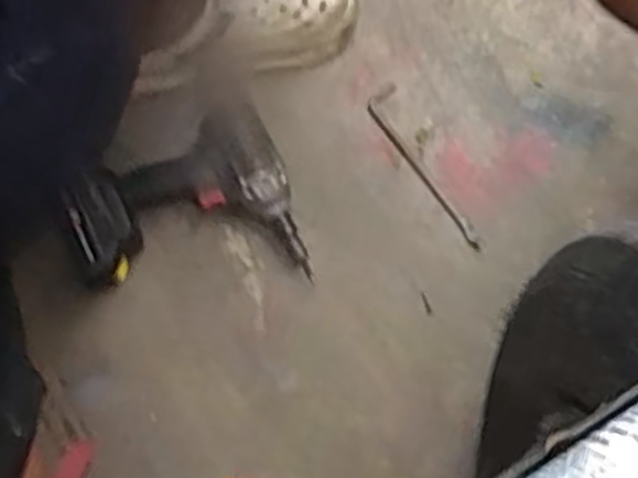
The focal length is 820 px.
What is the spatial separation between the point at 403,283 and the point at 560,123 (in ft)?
0.800

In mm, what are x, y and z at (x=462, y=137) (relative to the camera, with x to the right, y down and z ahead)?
(155, -110, 891)

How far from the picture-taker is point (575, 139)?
0.888 m

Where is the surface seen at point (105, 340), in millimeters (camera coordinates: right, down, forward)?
(-220, 105, 845)

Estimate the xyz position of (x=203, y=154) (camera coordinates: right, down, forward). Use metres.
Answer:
(-0.116, -0.084, 0.823)

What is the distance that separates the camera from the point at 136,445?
0.810m

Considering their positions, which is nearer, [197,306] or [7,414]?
[7,414]

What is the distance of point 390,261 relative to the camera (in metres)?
0.871

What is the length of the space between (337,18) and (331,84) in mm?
71

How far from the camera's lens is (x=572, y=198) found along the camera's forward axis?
874 mm

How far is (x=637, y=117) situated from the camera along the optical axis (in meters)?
0.887

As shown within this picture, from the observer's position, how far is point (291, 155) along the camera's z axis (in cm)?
88.2

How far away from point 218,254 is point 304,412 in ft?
0.608

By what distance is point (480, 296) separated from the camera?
858 mm

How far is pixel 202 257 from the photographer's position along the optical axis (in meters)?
0.865

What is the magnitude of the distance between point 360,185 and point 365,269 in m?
0.090

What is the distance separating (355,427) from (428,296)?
155 millimetres

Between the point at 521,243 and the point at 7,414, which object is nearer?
the point at 7,414

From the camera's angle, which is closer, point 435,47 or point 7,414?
point 7,414

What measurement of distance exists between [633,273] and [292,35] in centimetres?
53.7

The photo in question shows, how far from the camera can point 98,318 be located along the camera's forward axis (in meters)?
0.850
